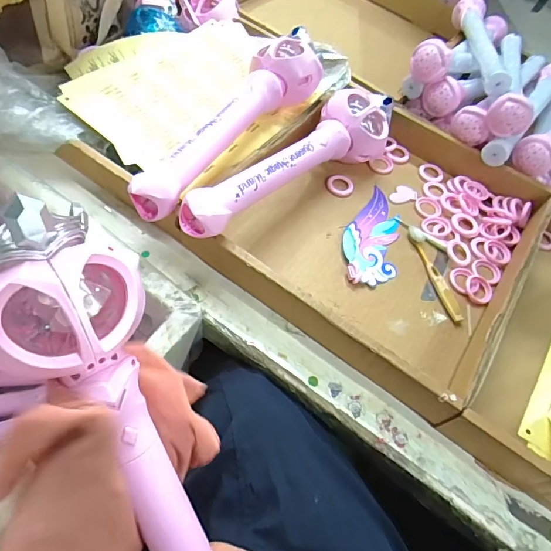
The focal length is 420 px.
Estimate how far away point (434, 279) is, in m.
0.524
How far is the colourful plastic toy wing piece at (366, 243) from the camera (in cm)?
54.8
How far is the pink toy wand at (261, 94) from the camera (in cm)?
53.0
